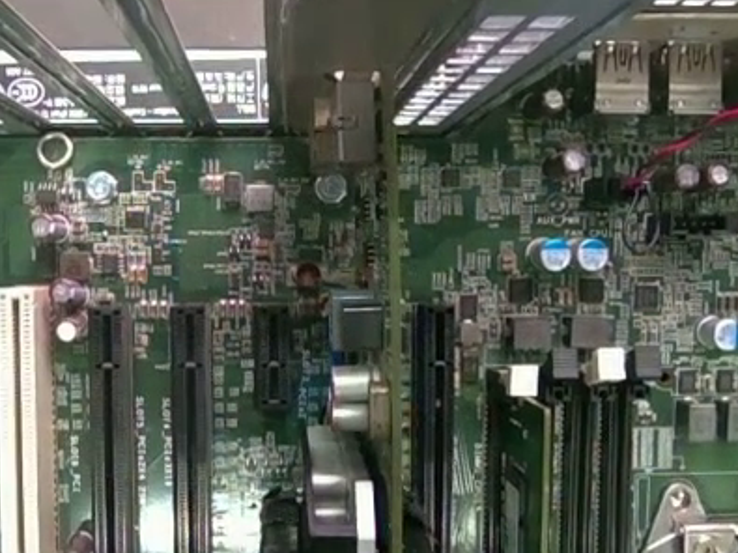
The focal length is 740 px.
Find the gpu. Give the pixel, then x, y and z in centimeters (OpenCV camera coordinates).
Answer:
[342,542], at (-0.4, 4.1, 11.3)

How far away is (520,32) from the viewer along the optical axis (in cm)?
10.4

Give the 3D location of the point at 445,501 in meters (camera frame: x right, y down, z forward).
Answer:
(0.019, 0.057, 0.189)

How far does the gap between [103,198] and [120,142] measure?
0.048ft

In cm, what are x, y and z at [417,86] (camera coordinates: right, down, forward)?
(0.9, -3.5, 13.7)

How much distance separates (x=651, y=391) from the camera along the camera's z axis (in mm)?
200

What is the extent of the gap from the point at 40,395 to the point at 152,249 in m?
0.045

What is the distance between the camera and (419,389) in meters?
0.187

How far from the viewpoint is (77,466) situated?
0.591ft

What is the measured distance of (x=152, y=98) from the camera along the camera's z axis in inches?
5.75

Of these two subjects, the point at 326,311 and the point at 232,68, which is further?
the point at 326,311

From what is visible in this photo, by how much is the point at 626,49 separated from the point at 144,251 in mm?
126

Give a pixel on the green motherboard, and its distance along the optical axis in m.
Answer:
[169,226], 0.183 m

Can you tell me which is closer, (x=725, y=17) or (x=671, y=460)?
(x=725, y=17)

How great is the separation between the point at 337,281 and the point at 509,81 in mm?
72

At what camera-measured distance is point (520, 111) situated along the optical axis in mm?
193

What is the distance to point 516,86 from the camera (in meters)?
0.142

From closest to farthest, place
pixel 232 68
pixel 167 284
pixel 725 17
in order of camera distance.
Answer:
pixel 232 68
pixel 725 17
pixel 167 284

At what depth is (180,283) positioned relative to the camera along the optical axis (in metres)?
0.183
